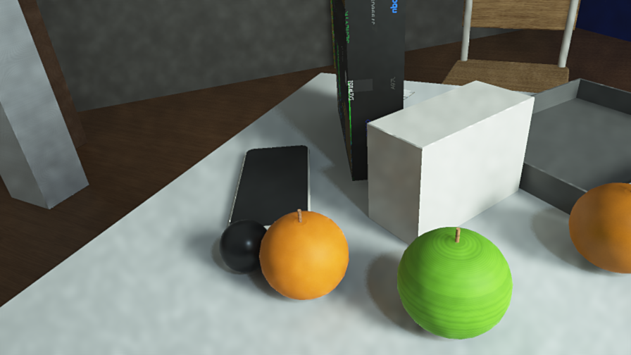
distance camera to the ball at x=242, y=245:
36 cm
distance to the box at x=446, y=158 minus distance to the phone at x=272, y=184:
-12 cm
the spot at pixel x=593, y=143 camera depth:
52 cm
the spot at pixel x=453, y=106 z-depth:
40 cm
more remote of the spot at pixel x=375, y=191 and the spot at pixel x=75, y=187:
the spot at pixel x=75, y=187
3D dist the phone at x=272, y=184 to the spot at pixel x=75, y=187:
203 cm
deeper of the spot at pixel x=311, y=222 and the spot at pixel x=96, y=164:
the spot at pixel x=96, y=164
